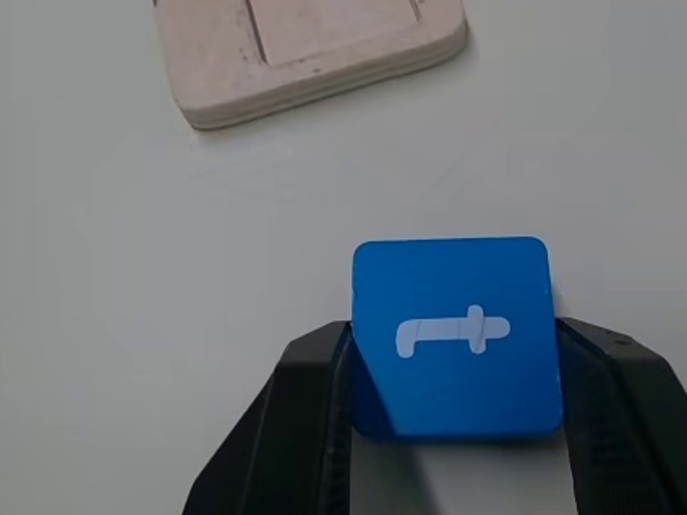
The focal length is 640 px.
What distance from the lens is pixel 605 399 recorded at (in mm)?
73

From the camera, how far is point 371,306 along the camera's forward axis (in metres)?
0.095

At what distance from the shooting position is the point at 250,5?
0.138 meters

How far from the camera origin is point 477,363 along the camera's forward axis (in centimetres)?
8.9

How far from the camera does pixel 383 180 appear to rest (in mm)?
122

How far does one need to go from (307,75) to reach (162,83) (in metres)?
0.033

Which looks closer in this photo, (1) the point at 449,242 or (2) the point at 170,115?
(1) the point at 449,242

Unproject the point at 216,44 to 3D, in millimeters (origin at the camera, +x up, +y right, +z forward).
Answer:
(43, -26, 133)

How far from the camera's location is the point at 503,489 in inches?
3.82

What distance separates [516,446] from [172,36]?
0.104 metres

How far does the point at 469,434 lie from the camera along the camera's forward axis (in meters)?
0.086

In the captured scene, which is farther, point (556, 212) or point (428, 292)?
point (556, 212)

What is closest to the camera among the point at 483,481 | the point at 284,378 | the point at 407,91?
the point at 284,378

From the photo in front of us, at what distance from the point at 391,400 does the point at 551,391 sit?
0.022 metres

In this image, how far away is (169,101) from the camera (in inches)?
5.33

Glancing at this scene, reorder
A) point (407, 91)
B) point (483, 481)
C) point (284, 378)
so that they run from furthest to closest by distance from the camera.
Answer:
point (407, 91), point (483, 481), point (284, 378)

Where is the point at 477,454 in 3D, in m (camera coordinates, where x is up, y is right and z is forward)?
(-0.032, 0.021, 0.100)

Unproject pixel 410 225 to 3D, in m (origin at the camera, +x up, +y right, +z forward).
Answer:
(0.006, 0.013, 0.118)

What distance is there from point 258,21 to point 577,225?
78 millimetres

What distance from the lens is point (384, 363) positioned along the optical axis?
91 millimetres

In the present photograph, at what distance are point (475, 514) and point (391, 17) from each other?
0.321 ft

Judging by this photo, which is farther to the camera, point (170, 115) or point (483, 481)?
point (170, 115)

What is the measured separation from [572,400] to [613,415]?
1.4cm
